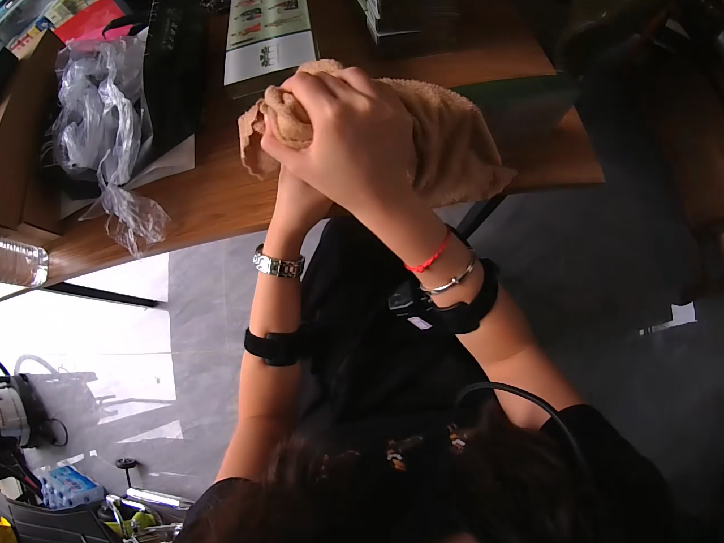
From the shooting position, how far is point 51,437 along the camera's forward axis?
1.019m

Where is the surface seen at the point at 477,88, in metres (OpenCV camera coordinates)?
(0.106, -0.165, 0.269)

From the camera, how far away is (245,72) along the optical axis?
31.4 cm

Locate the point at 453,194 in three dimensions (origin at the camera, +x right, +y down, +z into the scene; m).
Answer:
(0.099, -0.082, 0.357)

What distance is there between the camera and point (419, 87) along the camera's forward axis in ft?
0.866

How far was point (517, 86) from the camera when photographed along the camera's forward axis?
27.0 centimetres

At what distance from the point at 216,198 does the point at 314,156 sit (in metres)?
0.202

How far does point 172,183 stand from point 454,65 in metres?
0.402

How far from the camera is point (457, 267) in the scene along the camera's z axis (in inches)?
11.47

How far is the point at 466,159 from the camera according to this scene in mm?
330

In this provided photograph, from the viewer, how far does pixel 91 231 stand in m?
0.367

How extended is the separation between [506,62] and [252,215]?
0.408 m

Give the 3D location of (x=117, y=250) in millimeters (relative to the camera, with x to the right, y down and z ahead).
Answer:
(-319, -33, 375)

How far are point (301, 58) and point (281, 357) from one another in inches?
12.46

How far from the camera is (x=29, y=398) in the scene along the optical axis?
1.033m

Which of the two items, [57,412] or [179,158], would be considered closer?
[179,158]

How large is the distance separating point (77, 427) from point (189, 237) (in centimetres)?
144.9

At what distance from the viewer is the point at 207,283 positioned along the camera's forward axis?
1.207 metres

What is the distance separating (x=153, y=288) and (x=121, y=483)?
85.7 cm
